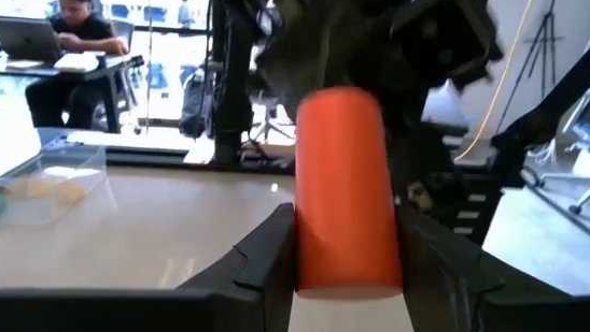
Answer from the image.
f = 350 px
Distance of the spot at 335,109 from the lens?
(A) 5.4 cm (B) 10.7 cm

(B) 10.7 cm

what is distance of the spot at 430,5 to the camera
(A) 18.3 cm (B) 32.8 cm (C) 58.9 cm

(A) 18.3 cm

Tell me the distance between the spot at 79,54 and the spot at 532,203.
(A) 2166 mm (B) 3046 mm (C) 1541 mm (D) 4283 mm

(B) 3046 mm

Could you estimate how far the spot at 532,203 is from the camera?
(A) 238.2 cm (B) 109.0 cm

(A) 238.2 cm

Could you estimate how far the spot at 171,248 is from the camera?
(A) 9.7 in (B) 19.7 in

(B) 19.7 in

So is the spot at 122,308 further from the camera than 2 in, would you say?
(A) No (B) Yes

(A) No

